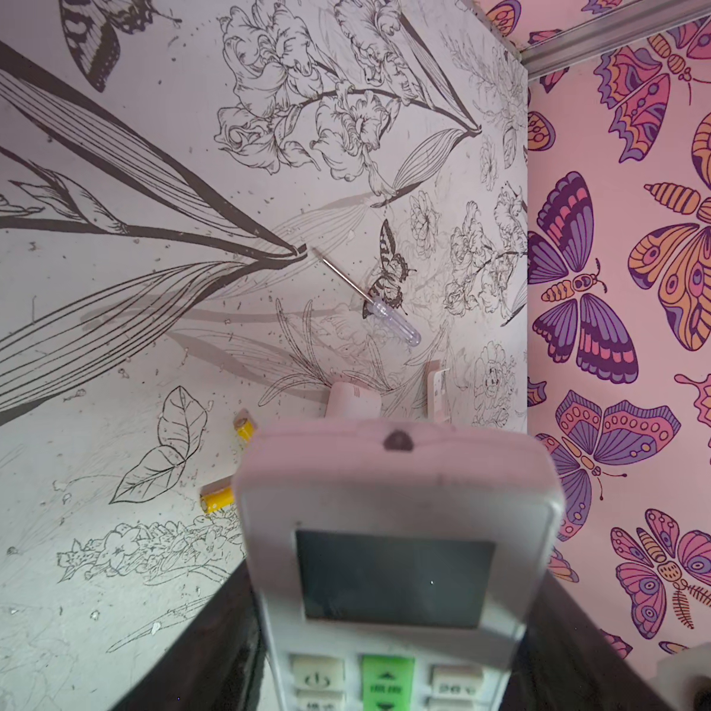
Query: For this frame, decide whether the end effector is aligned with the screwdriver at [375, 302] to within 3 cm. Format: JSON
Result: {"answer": false}
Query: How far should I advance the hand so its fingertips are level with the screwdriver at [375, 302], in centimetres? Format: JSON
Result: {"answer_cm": 27.6}
